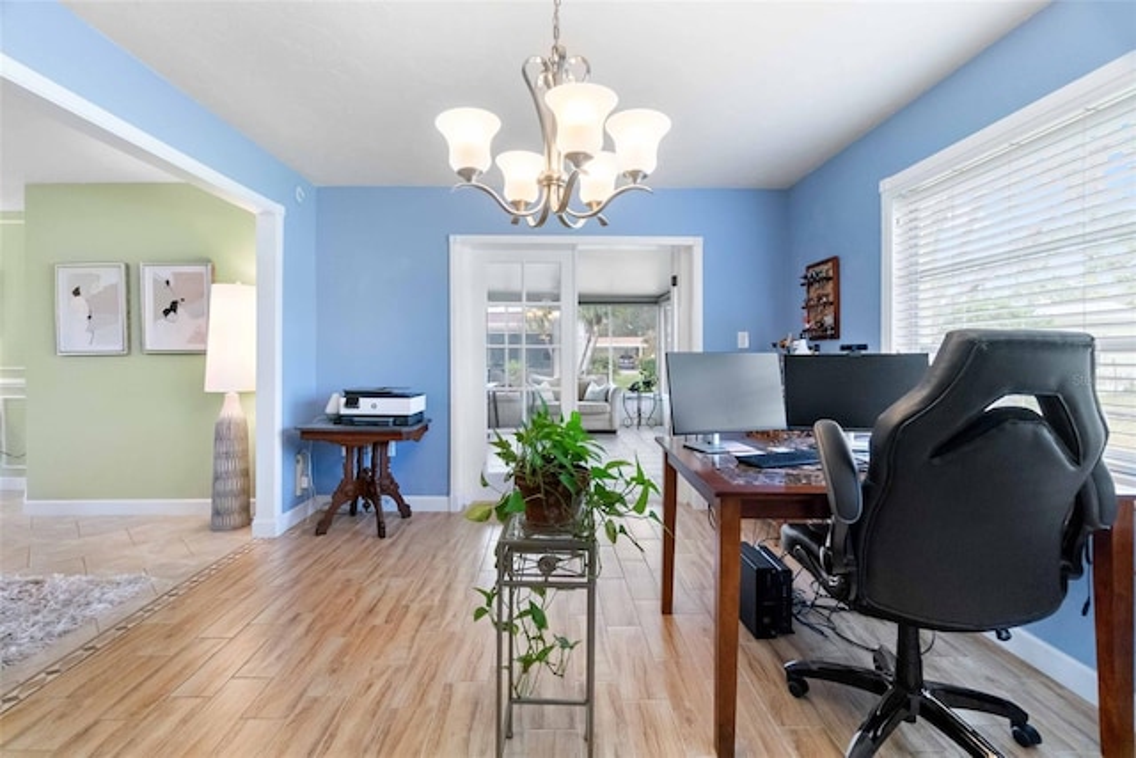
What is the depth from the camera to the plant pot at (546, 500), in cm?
133.5
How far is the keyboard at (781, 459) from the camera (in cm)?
170.6
